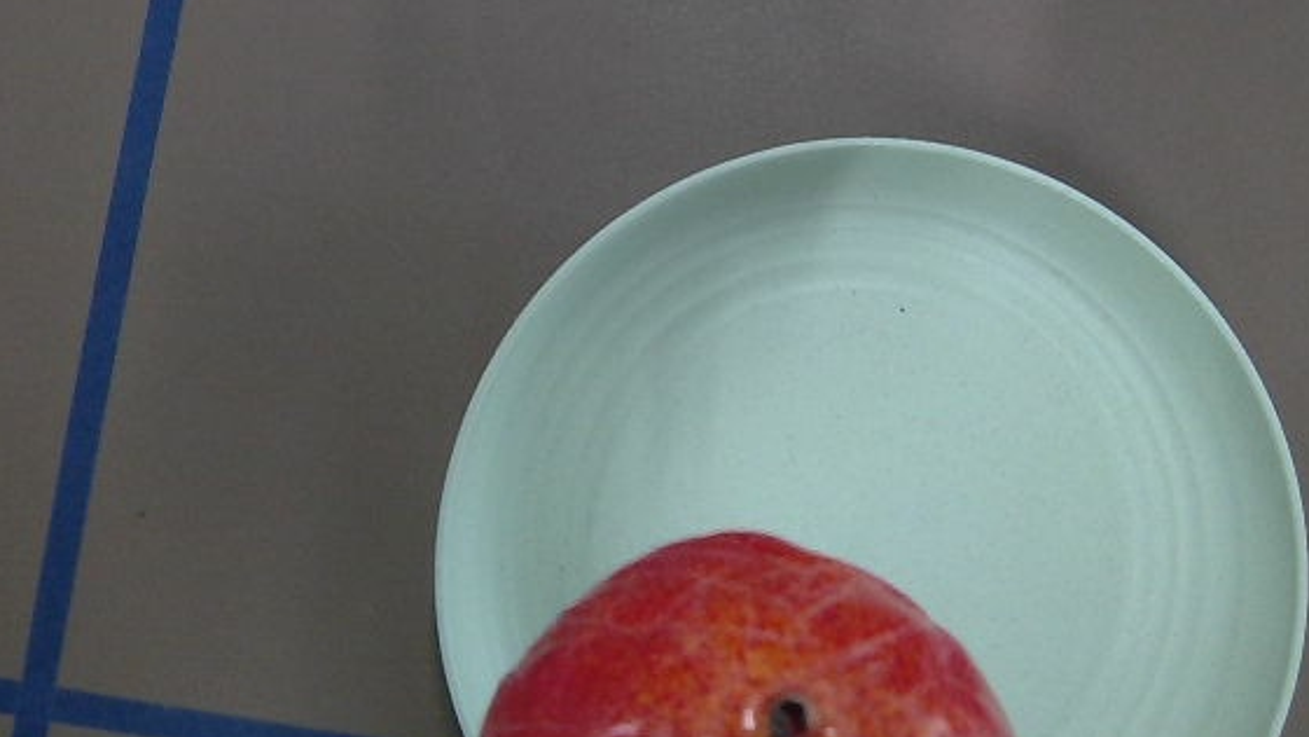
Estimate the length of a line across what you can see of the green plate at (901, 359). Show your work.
True span ≈ 22.5 cm
Edges: (465, 420), (1298, 500)
Apparent span = √((1298 - 465)² + (500 - 420)²) = 837 px
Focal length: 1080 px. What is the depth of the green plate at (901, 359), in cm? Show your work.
Distance = focal length · true span / apparent span = 1080 · 22.5 / 837 = 29.0 cm
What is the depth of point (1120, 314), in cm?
30.4
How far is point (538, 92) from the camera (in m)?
0.320
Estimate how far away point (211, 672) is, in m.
0.312
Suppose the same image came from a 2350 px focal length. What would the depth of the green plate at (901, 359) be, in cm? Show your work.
Distance = focal length · true span / apparent span = 2350 · 22.5 / 837 = 63.2 cm
